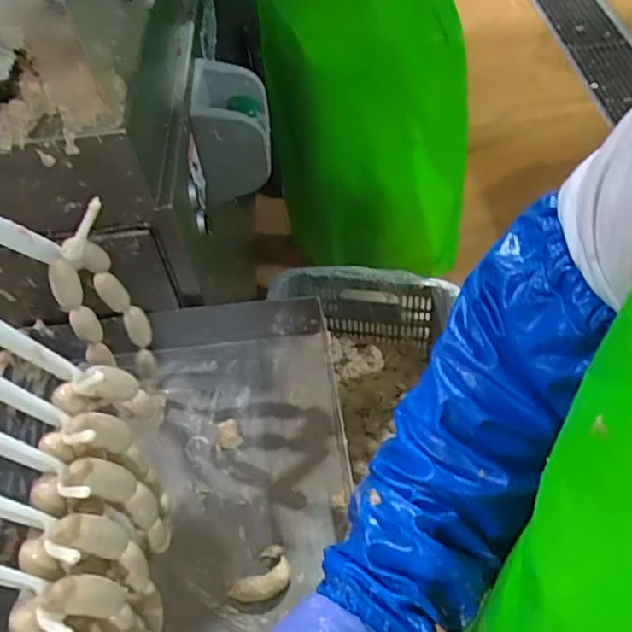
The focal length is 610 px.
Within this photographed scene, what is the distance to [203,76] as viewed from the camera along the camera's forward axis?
90.9 cm

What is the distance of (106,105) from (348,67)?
62.3 cm

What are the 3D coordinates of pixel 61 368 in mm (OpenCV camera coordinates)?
(-187, 39, 451)

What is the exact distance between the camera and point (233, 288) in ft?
5.62

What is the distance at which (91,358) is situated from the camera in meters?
0.62

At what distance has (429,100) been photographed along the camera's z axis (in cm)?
123.8

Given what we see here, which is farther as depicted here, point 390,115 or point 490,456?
point 390,115

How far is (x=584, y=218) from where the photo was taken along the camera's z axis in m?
0.30

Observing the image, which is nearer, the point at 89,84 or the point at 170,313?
the point at 89,84

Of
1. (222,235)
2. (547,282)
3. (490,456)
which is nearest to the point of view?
(547,282)

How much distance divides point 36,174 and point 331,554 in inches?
19.31

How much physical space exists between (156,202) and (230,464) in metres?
0.32

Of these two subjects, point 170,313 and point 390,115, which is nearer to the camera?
point 170,313

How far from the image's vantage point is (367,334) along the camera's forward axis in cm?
121.9

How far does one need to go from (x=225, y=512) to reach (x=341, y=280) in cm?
53.3

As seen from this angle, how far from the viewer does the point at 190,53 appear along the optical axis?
89.5cm

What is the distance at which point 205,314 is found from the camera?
0.81 metres

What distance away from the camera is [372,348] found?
3.779 feet

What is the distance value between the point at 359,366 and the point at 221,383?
360mm

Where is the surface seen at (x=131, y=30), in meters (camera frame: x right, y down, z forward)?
(-0.212, -0.327, 0.700)

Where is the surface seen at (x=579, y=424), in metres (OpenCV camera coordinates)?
(0.116, 0.048, 0.269)

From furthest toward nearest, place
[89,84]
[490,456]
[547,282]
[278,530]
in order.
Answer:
[278,530] → [89,84] → [490,456] → [547,282]

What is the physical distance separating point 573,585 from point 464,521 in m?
0.12
